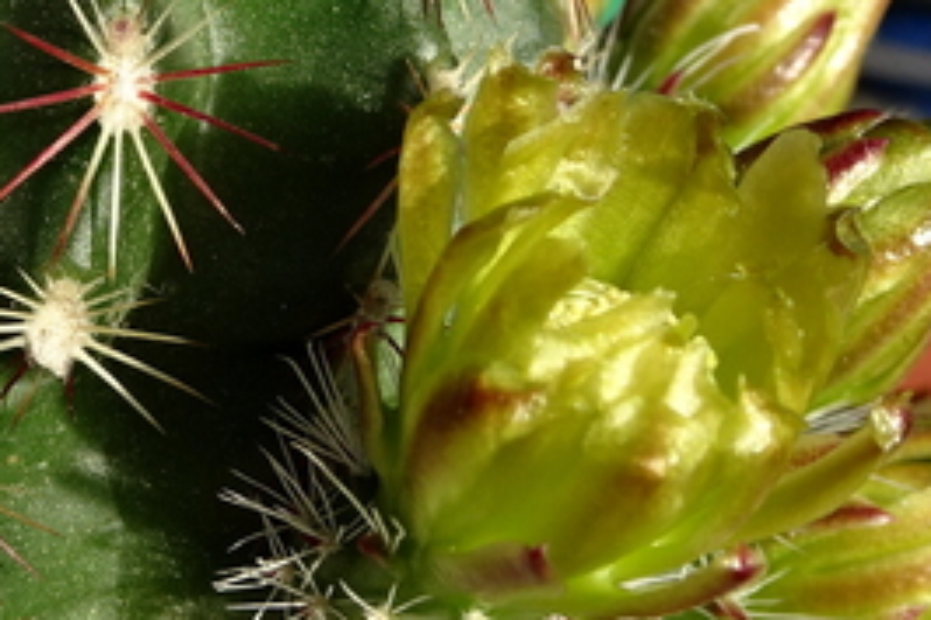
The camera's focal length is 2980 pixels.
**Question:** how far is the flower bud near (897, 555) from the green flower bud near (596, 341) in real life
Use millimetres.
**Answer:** approx 28 millimetres

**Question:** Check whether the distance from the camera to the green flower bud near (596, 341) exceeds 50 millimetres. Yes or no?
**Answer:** yes

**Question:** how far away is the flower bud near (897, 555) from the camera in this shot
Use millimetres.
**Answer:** It's 130 millimetres away.

